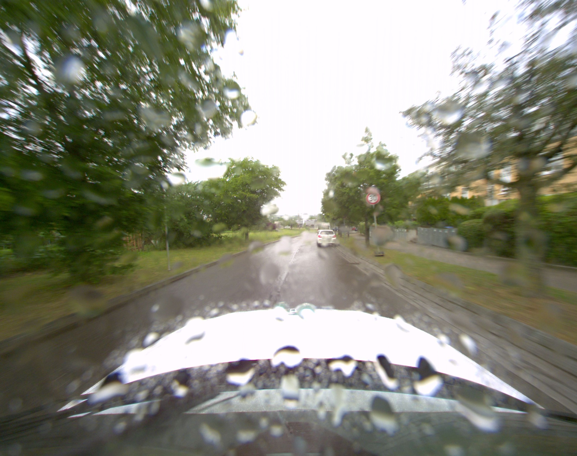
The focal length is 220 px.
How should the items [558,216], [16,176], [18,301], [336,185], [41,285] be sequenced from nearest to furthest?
[16,176], [18,301], [41,285], [558,216], [336,185]

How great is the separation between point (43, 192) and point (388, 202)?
11.4 m

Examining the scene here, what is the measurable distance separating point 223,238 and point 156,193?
1340 centimetres

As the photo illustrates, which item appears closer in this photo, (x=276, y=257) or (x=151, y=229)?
(x=151, y=229)

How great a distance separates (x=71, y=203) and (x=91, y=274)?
2.82 m

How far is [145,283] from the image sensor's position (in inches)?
230

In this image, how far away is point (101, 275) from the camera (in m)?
5.56

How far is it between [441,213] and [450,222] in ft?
3.47

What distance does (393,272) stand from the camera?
6647 mm

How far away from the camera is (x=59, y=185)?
386 centimetres

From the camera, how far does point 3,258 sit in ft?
23.5

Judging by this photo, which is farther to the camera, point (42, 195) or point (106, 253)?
point (106, 253)

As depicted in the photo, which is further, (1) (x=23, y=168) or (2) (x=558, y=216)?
(2) (x=558, y=216)

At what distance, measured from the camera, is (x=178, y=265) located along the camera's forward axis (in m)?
8.61

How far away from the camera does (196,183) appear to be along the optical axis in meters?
16.0

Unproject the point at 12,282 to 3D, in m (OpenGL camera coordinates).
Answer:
(-8.22, -1.62, -6.33)

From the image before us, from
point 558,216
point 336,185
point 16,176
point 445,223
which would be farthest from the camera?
point 445,223

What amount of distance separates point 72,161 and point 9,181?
1.49 m

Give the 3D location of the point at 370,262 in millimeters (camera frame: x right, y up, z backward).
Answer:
(3211, -1446, -8892)

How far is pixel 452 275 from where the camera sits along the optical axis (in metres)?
5.32

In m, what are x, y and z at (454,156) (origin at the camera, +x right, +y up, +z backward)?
(3.71, 1.59, -4.94)

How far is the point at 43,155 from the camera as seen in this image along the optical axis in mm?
4067

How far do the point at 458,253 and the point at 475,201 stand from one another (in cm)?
600
